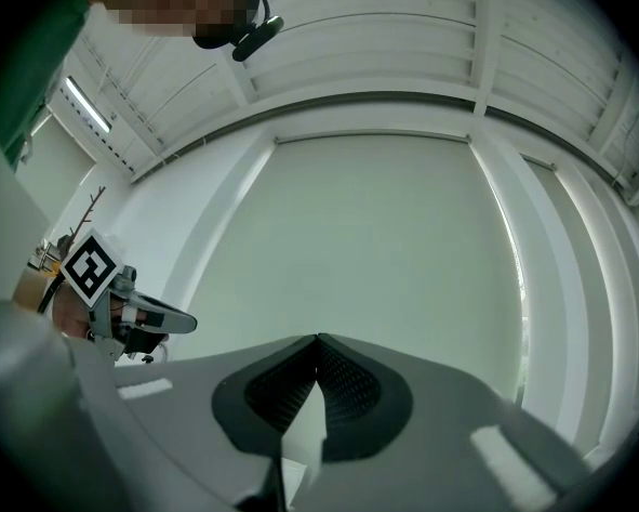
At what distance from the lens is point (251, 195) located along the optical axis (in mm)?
1107

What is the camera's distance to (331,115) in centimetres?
120.4

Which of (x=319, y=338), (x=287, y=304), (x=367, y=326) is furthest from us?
(x=287, y=304)

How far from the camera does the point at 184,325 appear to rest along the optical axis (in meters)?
0.175

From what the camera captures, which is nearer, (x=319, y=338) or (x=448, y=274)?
(x=319, y=338)

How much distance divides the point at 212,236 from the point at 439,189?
1413mm

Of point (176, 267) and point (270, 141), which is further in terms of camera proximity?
point (270, 141)

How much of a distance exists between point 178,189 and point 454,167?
224.8cm

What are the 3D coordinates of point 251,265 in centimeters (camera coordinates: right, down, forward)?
(-35.0, 5.0, 80.2)

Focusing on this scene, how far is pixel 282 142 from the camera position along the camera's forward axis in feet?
4.791

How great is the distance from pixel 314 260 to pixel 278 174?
0.822 metres

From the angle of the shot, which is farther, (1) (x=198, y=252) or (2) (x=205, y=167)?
(2) (x=205, y=167)

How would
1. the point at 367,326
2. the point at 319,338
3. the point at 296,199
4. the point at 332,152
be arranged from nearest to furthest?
1. the point at 319,338
2. the point at 367,326
3. the point at 296,199
4. the point at 332,152

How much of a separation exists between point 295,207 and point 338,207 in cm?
25.8

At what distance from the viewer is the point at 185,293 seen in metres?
0.762

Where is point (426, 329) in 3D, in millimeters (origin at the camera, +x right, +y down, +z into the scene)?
(390, 269, 503)

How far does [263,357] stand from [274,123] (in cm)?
191.1

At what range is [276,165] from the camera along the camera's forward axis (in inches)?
49.25

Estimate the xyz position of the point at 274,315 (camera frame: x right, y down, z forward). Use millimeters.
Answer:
(-192, 251, 655)

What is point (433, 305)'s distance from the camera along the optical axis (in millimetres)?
536

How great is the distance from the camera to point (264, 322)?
64.9 centimetres

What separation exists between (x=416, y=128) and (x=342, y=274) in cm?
149.4

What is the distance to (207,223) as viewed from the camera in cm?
88.3
